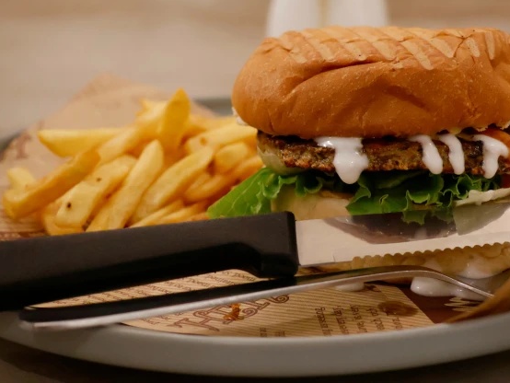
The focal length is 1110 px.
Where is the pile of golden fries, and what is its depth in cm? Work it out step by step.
Location: (135, 170)
Edge pixels: (3, 202), (255, 143)
Apparent span = √((255 − 3)² + (202 − 143)²) = 259 px
True span ≈ 10.5 cm
Depth = focal length × true span ÷ apparent span = 1110 × 10.5 ÷ 259 = 45.0 cm
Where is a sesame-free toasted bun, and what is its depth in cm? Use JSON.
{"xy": [385, 82], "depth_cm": 39.3}
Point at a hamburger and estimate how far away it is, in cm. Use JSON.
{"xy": [393, 123], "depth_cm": 39.5}
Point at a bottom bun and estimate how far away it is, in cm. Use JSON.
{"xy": [433, 260], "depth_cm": 40.2}
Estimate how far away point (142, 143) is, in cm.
46.7
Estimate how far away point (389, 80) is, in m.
0.392
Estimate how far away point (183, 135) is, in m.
0.479
